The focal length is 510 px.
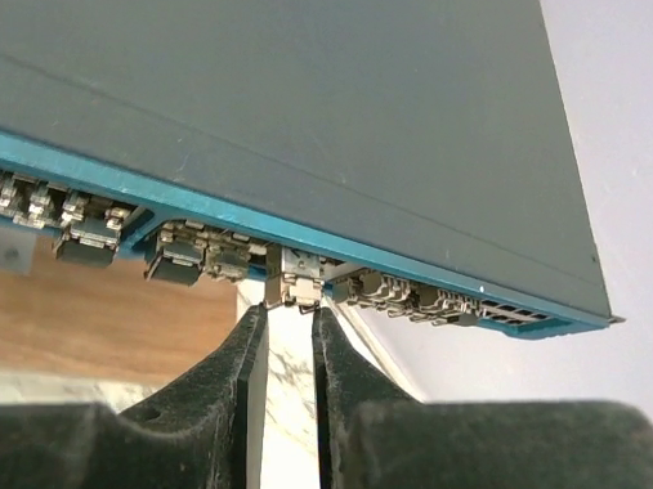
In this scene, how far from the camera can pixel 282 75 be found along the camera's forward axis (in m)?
0.14

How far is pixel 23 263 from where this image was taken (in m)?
0.35

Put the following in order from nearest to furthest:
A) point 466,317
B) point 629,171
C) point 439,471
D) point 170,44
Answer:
point 439,471 → point 170,44 → point 466,317 → point 629,171

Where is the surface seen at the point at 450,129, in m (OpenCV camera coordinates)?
(0.048, -0.045, 0.198)

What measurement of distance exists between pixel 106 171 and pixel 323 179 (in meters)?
0.06

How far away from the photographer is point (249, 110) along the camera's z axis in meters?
0.13

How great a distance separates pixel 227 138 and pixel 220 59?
0.02 metres

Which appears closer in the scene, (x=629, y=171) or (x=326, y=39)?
(x=326, y=39)

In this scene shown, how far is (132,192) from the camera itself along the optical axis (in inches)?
4.10

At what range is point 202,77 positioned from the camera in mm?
124

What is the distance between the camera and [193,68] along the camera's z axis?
4.85 inches

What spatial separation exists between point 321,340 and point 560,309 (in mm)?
149

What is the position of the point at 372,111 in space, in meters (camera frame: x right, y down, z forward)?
(0.015, -0.044, 0.167)

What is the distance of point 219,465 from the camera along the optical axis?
0.243 feet

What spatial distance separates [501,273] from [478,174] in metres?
0.04

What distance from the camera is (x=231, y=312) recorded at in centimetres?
44.5

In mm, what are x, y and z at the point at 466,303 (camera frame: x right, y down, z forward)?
(52, 22, 187)

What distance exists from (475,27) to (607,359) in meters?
0.35

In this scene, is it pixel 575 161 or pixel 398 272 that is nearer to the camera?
pixel 398 272

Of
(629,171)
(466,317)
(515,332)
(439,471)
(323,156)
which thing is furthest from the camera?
(629,171)

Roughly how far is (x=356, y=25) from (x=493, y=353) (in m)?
0.42

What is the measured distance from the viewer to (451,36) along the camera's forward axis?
22.3cm

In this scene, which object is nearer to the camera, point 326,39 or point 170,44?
point 170,44
